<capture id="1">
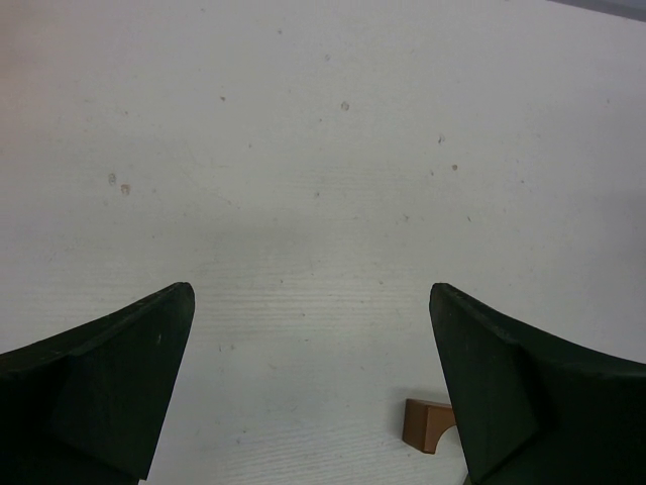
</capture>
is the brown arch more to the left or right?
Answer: right
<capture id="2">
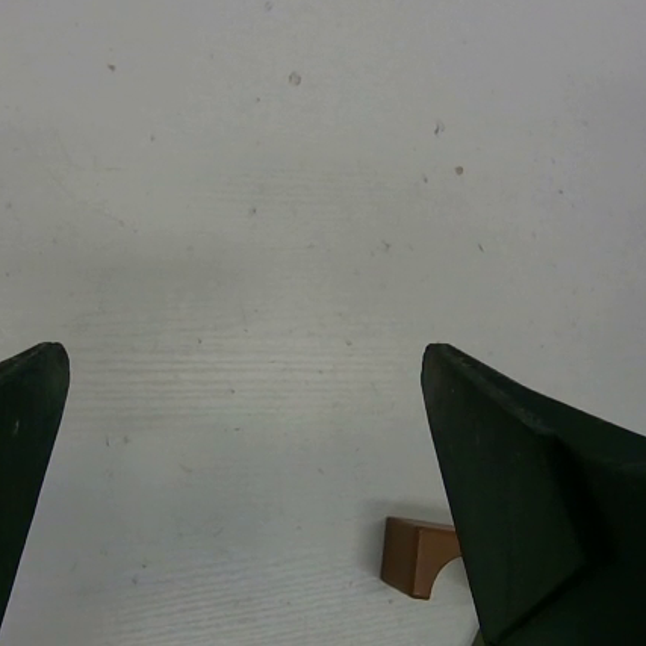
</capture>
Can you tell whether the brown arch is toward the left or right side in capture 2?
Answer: right
